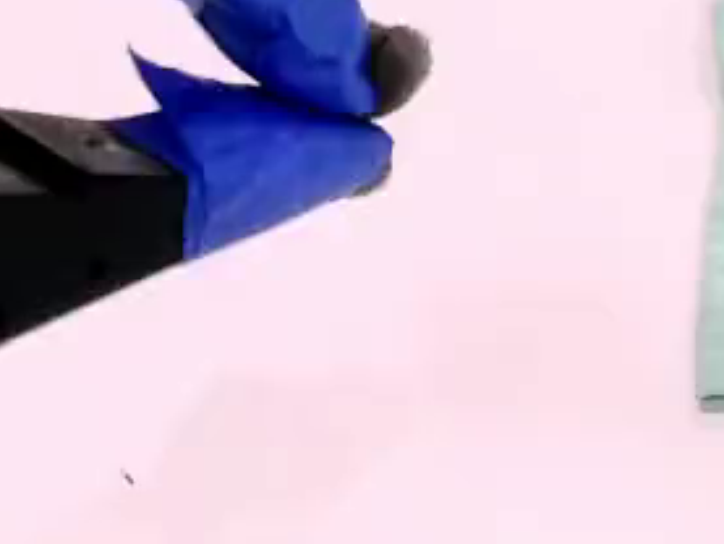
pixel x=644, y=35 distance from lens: 212mm
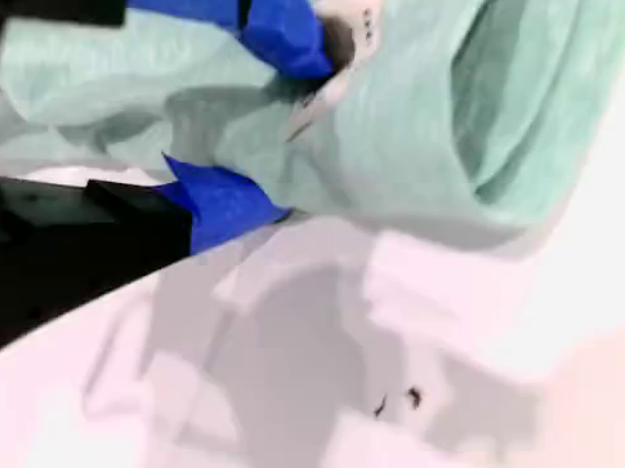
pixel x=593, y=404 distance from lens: 79mm
